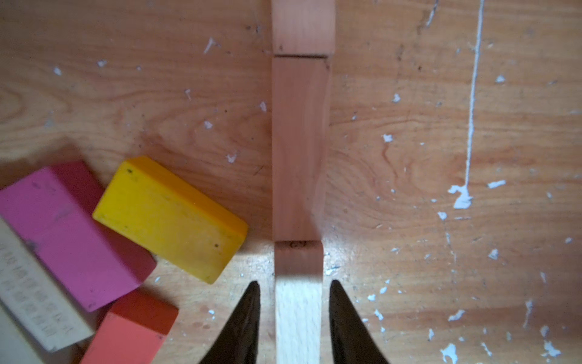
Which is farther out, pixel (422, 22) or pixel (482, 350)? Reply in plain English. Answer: Of pixel (422, 22) and pixel (482, 350), the one sitting further away is pixel (482, 350).
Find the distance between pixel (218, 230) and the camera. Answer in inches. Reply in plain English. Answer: Pixel (218, 230) sits 3.7 inches from the camera.
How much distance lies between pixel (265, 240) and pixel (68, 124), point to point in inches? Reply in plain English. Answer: The straight-line distance between pixel (265, 240) and pixel (68, 124) is 4.1 inches.
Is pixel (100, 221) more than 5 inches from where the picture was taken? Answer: no
